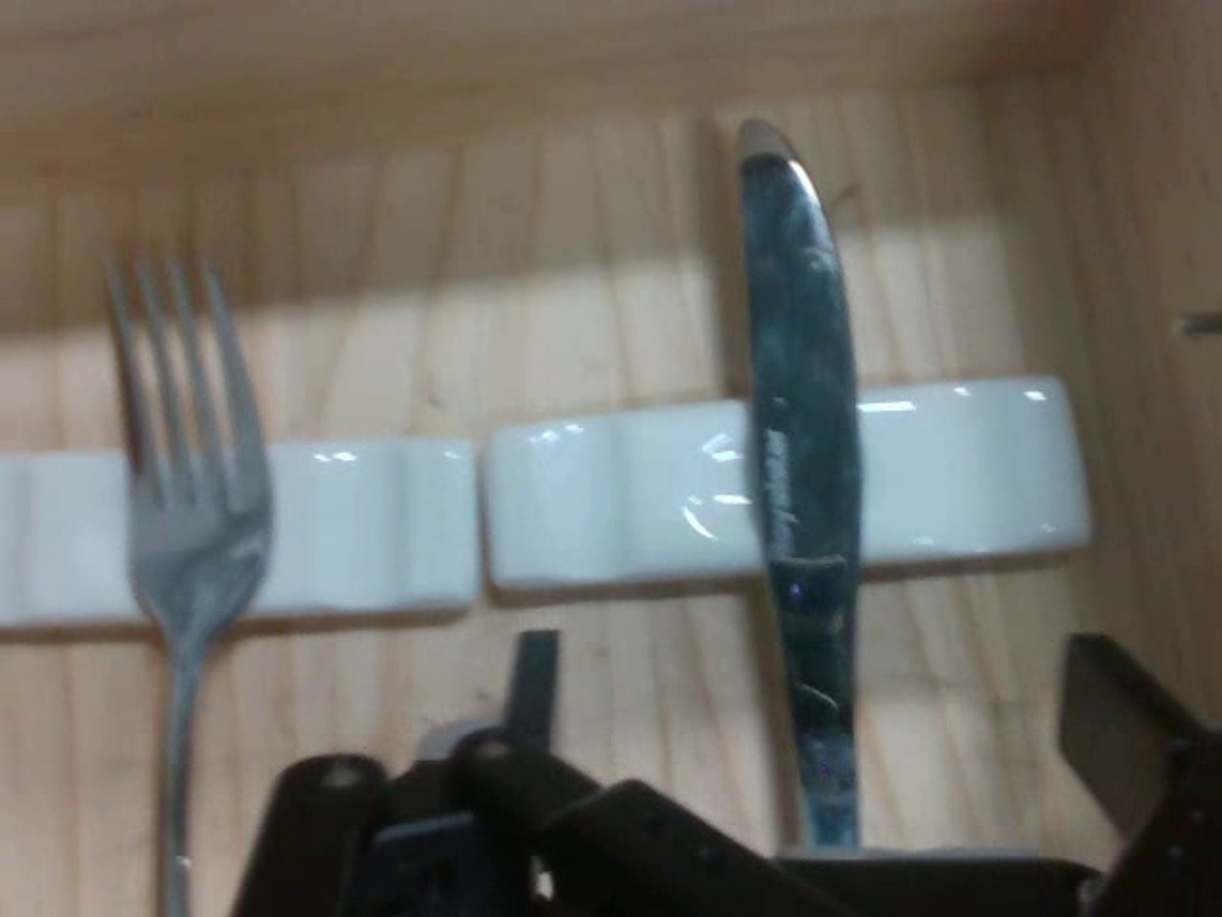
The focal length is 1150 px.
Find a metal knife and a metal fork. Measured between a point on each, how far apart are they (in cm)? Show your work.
Metal knife: pixel (800, 480), depth ≈ 20.7 cm
Metal fork: pixel (193, 518), depth ≈ 21.3 cm
Gap across the image ≈ 11.1 cm
Depth gap = 21.3 - 20.7 = 0.6 cm
Total distance = √(gap across the image² + depth gap²) = √(11.1² + 0.6²) = 11.1 cm
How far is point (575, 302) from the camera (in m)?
0.227
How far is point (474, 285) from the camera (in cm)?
22.9
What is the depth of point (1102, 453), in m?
0.215
